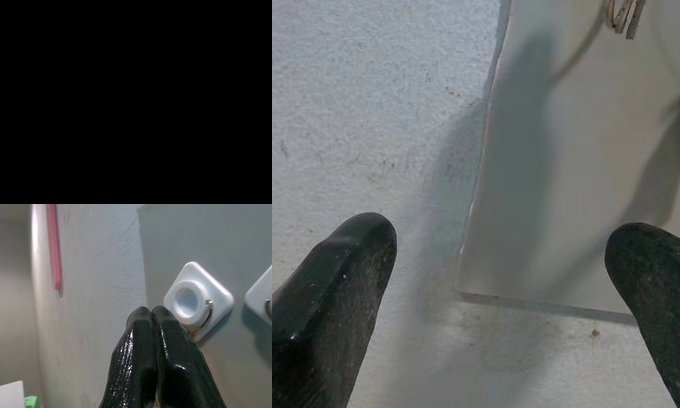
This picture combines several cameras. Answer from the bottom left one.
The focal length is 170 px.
The depth of point [94, 272] is 0.265m.
The camera is separated from point [153, 278] by 0.141m.
Relative to the camera, point [126, 274] sits at a depth of 0.181m.
The depth of point [262, 392] is 0.075m.
In this image, the depth of point [266, 296] is roughly 0.072m.
Point [209, 286] is at a depth of 0.094m.
The estimated distance from point [173, 261] to point [126, 274] is 0.072m.
